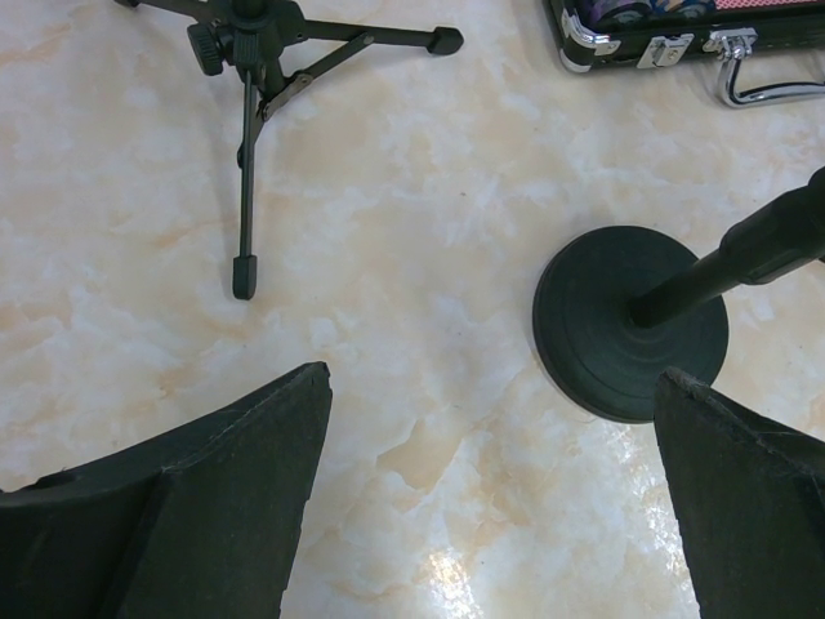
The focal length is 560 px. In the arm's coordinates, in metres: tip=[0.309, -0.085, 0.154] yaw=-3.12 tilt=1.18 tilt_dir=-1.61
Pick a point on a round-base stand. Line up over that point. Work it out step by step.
Round-base stand: at (607, 357)
Where the gripper would land: (445, 431)
Error right in the picture ≈ 0.082 m
Error up in the picture ≈ 0.038 m
Picture right, in the arm's axes = (cos(yaw), sin(yaw)) = (cos(-3.12), sin(-3.12)) = (-1.000, -0.022)
Picture up, in the arm's axes = (-sin(yaw), cos(yaw)) = (0.022, -1.000)
Move = error right * picture right + error up * picture up = 0.082 * (-1.000, -0.022) + 0.038 * (0.022, -1.000) = (-0.081, -0.040) m
Target = tip + move = (0.309, -0.085) + (-0.081, -0.040) = (0.228, -0.125) m
Distance to move = sqrt((-0.081)^2 + (-0.040)^2) = 0.090 m
Lined up before moving (within 0.02 m)? 0.090 >= 0.02, so no
